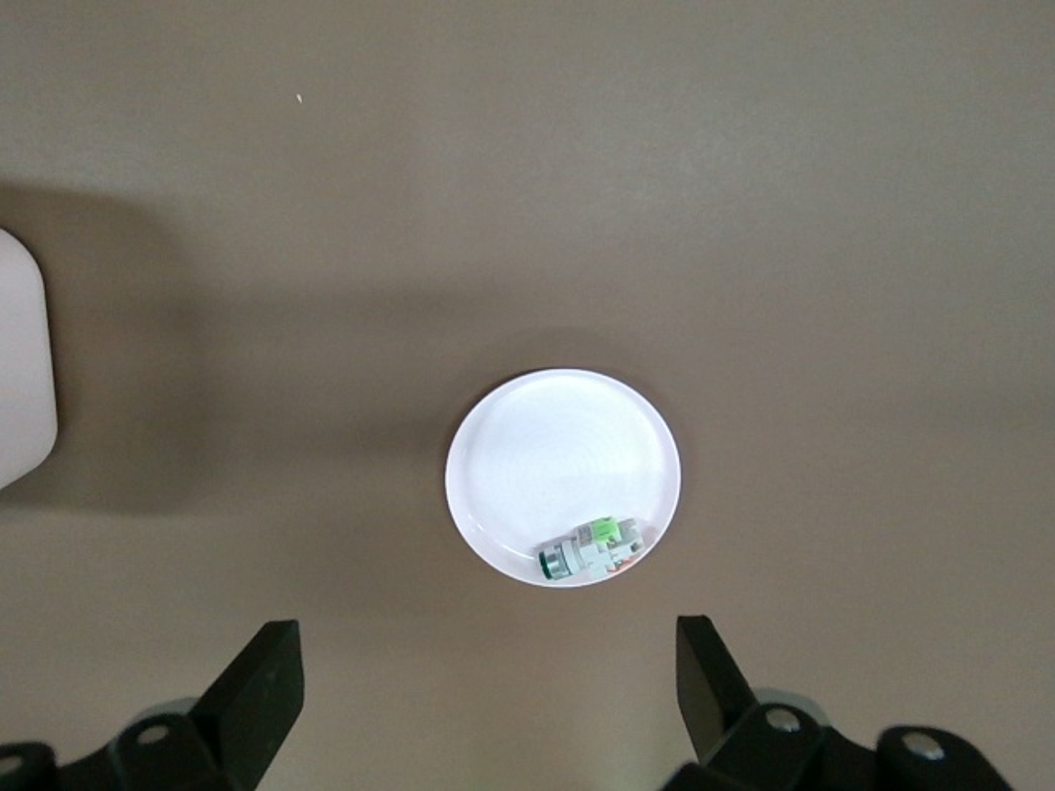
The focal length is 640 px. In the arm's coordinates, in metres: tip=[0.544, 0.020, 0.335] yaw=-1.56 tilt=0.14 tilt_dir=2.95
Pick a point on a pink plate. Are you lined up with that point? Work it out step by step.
Pink plate: at (551, 445)
Going straight down, the gripper lands at: (525, 363)
Gap right in the picture ≈ 0.020 m
Gap up in the picture ≈ -0.066 m
Picture right, in the arm's axes = (cos(yaw), sin(yaw)) = (cos(-1.56), sin(-1.56)) = (0.011, -1.000)
Picture up, in the arm's axes = (-sin(yaw), cos(yaw)) = (1.000, 0.011)
Move = gap right × picture right + gap up × picture up = 0.020 × (0.011, -1.000) + (-0.066) × (1.000, 0.011) = (-0.066, -0.021) m
New position = tip + move = (0.544, 0.020) + (-0.066, -0.021) = (0.478, -0.001) m
Length of the move = √((-0.066)² + (-0.021)²) = 0.069 m
Lined up (within 0.02 m)? 0.069 ≥ 0.02, so no
